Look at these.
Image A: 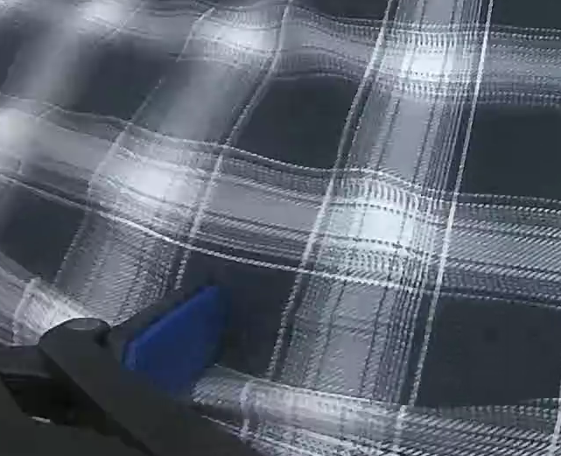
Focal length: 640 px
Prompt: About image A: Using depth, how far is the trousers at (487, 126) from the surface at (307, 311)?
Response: 7 cm

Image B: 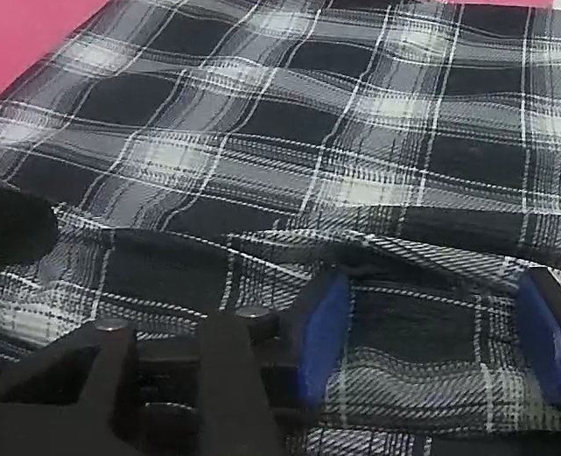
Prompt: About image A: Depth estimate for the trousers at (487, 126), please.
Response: 17 cm

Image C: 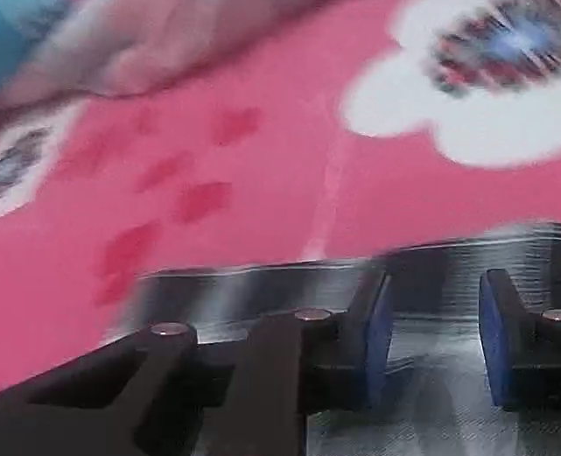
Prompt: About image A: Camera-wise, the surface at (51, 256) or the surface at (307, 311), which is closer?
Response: the surface at (307, 311)

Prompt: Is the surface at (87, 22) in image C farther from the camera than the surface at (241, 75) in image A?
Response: yes

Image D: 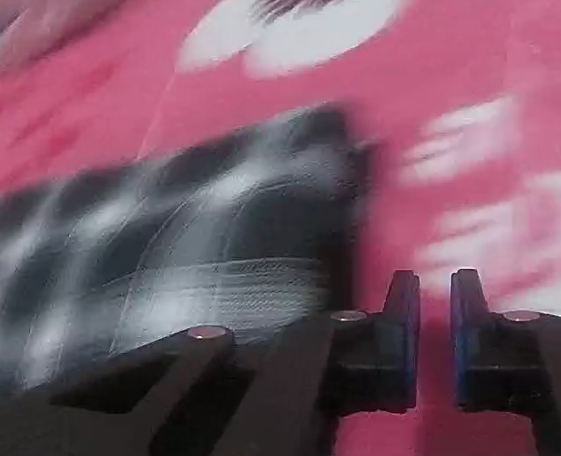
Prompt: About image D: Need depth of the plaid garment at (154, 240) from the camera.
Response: 22 cm

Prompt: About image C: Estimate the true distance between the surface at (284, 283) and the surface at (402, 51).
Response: 26 cm

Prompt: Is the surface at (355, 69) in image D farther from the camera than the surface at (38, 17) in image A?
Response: yes

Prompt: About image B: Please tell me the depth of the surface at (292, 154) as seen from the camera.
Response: 21 cm

